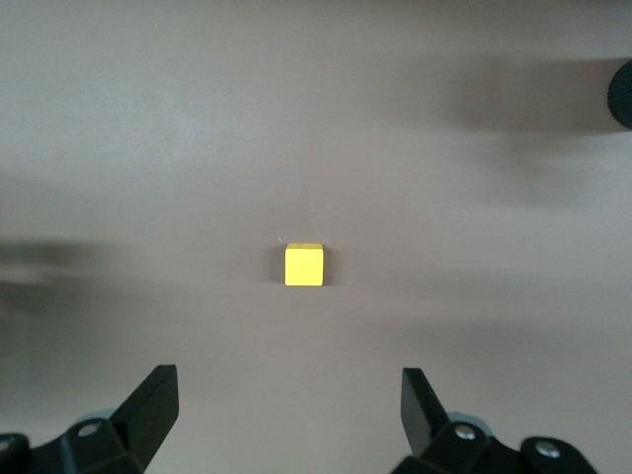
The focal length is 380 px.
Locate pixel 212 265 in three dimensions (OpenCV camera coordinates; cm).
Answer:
(-15.5, 3.9, 55.9)

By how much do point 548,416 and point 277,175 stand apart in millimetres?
550

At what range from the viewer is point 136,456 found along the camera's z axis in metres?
0.119

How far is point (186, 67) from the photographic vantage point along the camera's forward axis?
1.699 feet

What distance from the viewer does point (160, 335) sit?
57.7 centimetres

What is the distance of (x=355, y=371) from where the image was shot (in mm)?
579

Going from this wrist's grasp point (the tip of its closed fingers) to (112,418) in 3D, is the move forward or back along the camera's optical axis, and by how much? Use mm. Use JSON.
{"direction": "back", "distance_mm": 52}

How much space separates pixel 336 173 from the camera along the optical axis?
535 millimetres

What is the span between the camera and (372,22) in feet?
1.654

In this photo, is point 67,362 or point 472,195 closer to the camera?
point 472,195

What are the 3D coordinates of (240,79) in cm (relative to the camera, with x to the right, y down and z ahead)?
(-10.6, -21.7, 51.9)

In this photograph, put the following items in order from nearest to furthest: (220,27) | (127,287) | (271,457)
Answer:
(220,27) → (127,287) → (271,457)

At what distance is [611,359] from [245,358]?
55.0 centimetres

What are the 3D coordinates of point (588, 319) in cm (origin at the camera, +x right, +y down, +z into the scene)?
(39.8, 11.9, 55.8)

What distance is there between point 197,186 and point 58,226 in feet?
0.709

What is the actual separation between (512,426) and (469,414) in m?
0.070

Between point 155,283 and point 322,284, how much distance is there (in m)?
0.248

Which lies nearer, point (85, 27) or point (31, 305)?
point (85, 27)

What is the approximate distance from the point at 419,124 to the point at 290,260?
0.254 metres

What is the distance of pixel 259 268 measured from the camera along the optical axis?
0.558m

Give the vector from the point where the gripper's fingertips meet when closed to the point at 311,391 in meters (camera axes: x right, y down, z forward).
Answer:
(0.000, 0.175, 0.421)

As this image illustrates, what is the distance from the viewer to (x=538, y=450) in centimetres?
9.6

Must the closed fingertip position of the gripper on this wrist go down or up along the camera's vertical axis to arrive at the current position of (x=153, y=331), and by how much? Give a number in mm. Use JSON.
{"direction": "down", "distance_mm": 81}

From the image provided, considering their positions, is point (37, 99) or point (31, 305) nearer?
point (37, 99)

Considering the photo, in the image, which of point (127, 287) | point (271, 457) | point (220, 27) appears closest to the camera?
point (220, 27)

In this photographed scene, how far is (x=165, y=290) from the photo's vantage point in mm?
566

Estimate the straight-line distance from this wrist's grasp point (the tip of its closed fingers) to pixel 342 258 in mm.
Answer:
393
